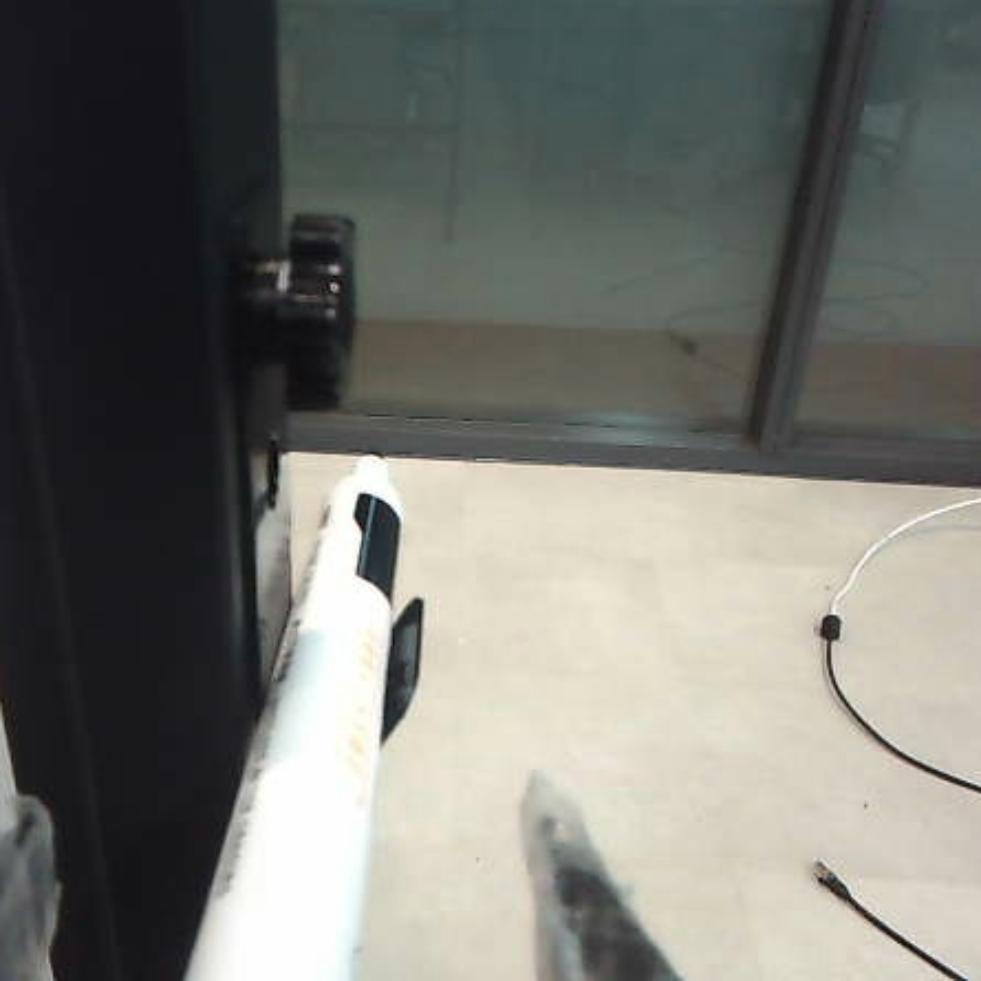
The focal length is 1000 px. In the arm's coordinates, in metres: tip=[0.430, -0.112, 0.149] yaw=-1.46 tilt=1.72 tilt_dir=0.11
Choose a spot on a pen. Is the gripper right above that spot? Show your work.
Pen: pixel (309, 770)
Where the gripper would land: (289, 874)
Offset right in the picture ≈ 0.002 m
Offset up in the picture ≈ 0.014 m
Picture right, in the arm's axes = (cos(yaw), sin(yaw)) = (cos(-1.46), sin(-1.46)) = (0.111, -0.994)
Picture up, in the arm's axes = (-sin(yaw), cos(yaw)) = (0.994, 0.111)
Move = offset right × picture right + offset up × picture up = 0.002 × (0.111, -0.994) + 0.014 × (0.994, 0.111) = (0.014, 0.000) m
Goal = tip + move = (0.430, -0.112) + (0.014, 0.000) = (0.444, -0.112) m
Distance to move = √(0.014² + 0.000²) = 0.014 m
Lined up (within 0.02 m)? 0.014 < 0.02, so yes
